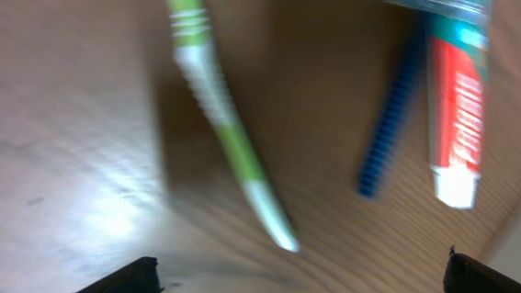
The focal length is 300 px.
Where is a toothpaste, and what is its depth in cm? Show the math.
Pixel: (458, 42)
Opposite edges: (453, 207), (459, 20)
Size in the image = √((459 - 453)² + (207 - 20)²) = 187 px
Real size ≈ 11.0 cm
Distance = focal length · real size / size in the image = 300 · 11.0 / 187 = 17.6 cm
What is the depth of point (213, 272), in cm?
17.3
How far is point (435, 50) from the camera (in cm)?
16.9
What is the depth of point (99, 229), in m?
0.149
